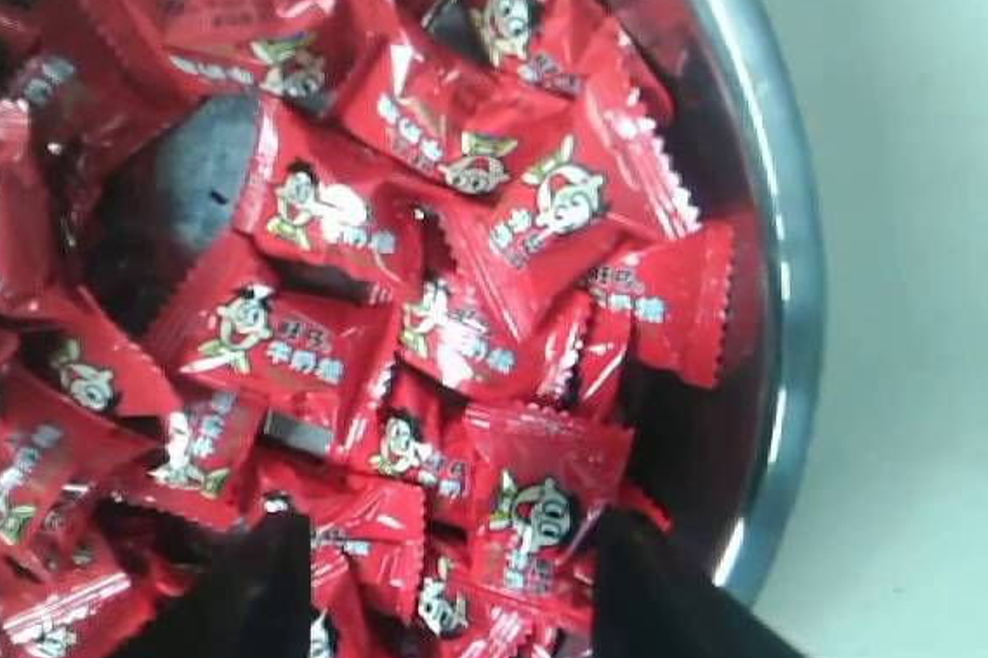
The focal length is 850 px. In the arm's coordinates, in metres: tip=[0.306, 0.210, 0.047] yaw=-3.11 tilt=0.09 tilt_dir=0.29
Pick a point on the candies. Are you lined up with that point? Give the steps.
Candies: pixel (360, 221)
Spot straight below the gripper: (471, 438)
Offset right in the image: about -0.022 m
Offset up in the image: about 0.038 m
Image right, in the arm's axes = (cos(yaw), sin(yaw)) = (cos(-3.11), sin(-3.11)) = (-1.000, -0.032)
Image up, in the arm's axes = (-sin(yaw), cos(yaw)) = (0.032, -1.000)
Move = offset right * image right + offset up * image up = -0.022 * (-1.000, -0.032) + 0.038 * (0.032, -1.000) = (0.023, -0.037) m
Goal = tip + move = (0.306, 0.210) + (0.023, -0.037) = (0.329, 0.173) m
Length of the move = sqrt(0.023^2 + (-0.037)^2) = 0.044 m
Lined up (within 0.02 m)? 0.044 >= 0.02, so no
